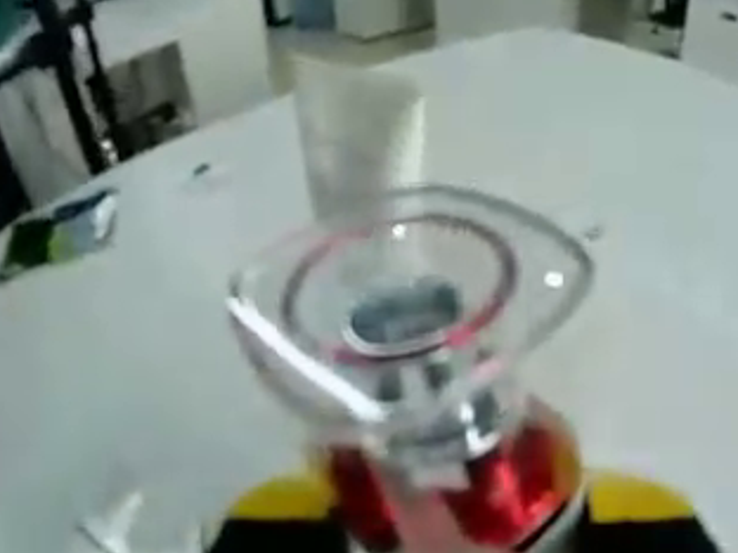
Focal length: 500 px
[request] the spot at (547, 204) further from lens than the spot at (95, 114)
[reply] Nope
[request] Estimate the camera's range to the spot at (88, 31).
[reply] 48.7 inches
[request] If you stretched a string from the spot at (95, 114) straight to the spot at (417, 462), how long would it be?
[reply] 77.5 inches
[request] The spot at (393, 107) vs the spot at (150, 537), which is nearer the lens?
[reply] The spot at (393, 107)
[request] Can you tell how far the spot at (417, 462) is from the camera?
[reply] 2.8 inches
